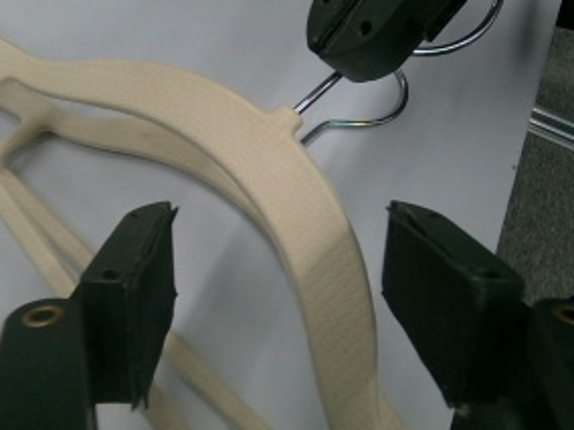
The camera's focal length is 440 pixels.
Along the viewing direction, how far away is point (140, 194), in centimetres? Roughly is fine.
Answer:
Measured from the camera, point (140, 194) is 15 cm away.
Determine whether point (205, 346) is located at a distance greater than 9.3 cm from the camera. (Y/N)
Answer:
Y.
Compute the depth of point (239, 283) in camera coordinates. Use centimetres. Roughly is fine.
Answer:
The camera sees point (239, 283) at a depth of 14 cm.
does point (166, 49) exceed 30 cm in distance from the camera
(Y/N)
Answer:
N.
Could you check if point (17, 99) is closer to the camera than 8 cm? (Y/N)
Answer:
N.
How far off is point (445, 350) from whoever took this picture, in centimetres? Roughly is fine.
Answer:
The camera is separated from point (445, 350) by 8 cm.
